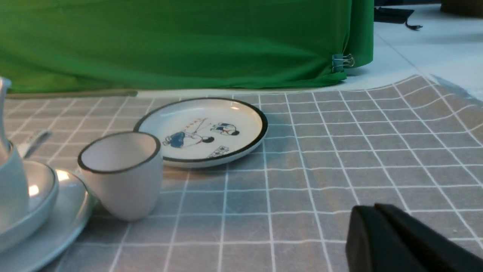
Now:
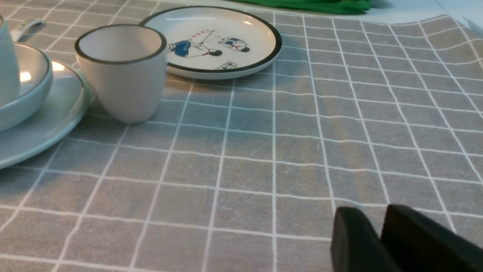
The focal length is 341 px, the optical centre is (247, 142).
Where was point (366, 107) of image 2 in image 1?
[354, 175]
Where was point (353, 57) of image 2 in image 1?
[336, 126]
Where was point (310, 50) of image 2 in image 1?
[295, 125]
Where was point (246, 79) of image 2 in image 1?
[239, 161]
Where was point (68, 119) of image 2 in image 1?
[73, 226]
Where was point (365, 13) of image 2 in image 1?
[342, 82]
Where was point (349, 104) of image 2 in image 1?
[338, 174]
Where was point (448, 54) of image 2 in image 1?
[426, 111]
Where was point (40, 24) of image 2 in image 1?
[46, 134]
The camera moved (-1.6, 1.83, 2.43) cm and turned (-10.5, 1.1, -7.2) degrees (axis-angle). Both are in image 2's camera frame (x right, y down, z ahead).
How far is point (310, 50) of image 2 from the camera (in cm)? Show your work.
In image 1: (295, 125)
Lens distortion: small
With the camera's turn undone = (295, 125) rotated by (10.5, -1.1, 7.2) degrees = (295, 67)
Shift in y = 67 − 50 = 17 px
Pixels from centre = 67 − 142 = -75 px
Depth = (focal length × move down − pixels from centre × move ahead) / shift = (341 × 1.83 − (-75) × 2.43) / 17 = (624.03 − (-182.25)) / 17 = 806.28 / 17 = 47.4 cm
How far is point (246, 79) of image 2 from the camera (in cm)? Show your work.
In image 1: (239, 161)
Lens distortion: small
With the camera's turn undone = (239, 161) rotated by (10.5, -1.1, 7.2) degrees = (234, 97)
Shift in y = 97 − 79 = 18 px
Pixels from centre = 97 − 142 = -45 px
Depth = (focal length × move down − pixels from centre × move ahead) / shift = (341 × 1.83 − (-45) × 2.43) / 18 = (624.03 − (-109.35)) / 18 = 733.38 / 18 = 40.7 cm
